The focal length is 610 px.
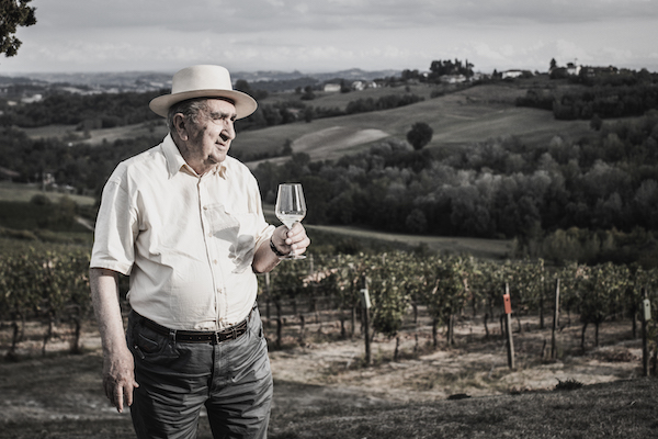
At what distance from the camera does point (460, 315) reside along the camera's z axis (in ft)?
47.1

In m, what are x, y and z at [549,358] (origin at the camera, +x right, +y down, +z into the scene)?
(3.96, 2.49, 10.89)

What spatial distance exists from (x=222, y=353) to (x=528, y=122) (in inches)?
2582

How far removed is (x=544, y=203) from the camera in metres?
47.2

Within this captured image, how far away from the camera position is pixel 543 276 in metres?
14.7

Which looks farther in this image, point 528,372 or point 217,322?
point 528,372

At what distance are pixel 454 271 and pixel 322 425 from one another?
313 inches

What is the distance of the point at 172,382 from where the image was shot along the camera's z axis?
208cm

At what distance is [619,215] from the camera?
42.8 m

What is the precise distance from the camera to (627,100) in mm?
54781

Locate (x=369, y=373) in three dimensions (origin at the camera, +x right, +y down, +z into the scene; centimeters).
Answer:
(68, 260, 1025)

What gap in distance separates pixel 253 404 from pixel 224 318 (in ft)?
1.13

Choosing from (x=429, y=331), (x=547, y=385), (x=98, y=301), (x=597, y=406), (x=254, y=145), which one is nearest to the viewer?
(x=98, y=301)

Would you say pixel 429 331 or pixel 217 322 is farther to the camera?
pixel 429 331

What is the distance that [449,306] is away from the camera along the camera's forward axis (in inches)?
466

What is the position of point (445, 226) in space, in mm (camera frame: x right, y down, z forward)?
(9013, 550, 46906)

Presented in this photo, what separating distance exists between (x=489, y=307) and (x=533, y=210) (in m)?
32.9

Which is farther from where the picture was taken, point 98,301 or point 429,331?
point 429,331

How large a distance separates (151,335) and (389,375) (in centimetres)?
849

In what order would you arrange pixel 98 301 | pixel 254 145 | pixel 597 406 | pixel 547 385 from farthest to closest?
1. pixel 254 145
2. pixel 547 385
3. pixel 597 406
4. pixel 98 301

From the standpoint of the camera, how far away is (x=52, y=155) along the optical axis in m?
71.8

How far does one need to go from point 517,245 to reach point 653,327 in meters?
30.9

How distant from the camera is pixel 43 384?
29.6ft
